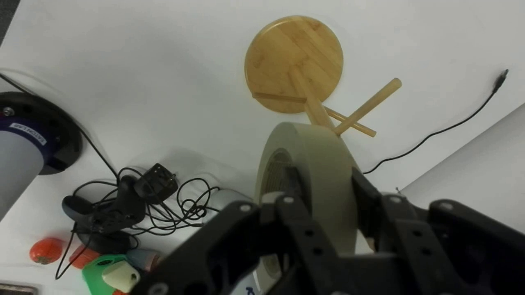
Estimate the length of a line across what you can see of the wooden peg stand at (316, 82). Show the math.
Real size ≈ 13.3 cm
Opposite edges: (301, 112), (338, 41)
Size in pixels = √((338 − 301)² + (112 − 41)²) = 80 px
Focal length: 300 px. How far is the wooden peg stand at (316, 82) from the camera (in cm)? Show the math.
Depth = focal length × real size ÷ size in pixels = 300 × 13.3 ÷ 80 = 49.9 cm
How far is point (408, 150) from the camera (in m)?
0.637
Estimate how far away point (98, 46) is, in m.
0.451
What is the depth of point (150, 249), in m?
0.723
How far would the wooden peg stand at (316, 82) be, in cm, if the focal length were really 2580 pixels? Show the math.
Depth = focal length × real size ÷ size in pixels = 2580 × 13.3 ÷ 80 = 428.9 cm
